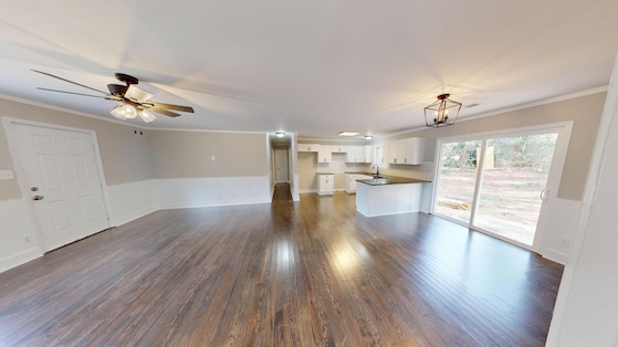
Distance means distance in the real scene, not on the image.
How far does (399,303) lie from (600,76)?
10.1ft

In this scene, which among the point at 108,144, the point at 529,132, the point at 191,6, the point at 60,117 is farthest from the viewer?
the point at 108,144

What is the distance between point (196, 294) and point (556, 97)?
5.04 metres

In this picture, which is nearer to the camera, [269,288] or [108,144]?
[269,288]

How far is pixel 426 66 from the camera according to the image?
70.9 inches

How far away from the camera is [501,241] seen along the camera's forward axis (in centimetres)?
312

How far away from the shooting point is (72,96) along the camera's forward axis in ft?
9.41

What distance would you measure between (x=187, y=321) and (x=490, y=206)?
15.4ft

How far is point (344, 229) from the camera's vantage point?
3.70 metres

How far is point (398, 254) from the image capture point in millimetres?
2752

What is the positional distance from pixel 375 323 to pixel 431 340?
1.43 feet

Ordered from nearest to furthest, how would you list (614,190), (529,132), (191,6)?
(614,190)
(191,6)
(529,132)

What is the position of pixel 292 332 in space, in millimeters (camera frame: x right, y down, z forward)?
(-126, 1335, 1633)

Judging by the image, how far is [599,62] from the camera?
1.63 meters

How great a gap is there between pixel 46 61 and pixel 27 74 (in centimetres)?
58

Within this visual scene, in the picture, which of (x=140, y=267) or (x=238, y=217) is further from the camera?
(x=238, y=217)

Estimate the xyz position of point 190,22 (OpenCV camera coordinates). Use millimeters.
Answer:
(-745, -958, 1352)

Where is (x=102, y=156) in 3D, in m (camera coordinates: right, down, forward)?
(-3.90, -0.30, 4.03)

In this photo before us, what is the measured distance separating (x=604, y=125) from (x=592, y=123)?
3.56m

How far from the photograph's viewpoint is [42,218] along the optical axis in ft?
10.4

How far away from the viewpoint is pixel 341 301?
1.93 m

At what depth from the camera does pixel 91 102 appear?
3124 mm

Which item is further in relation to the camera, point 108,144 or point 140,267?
point 108,144
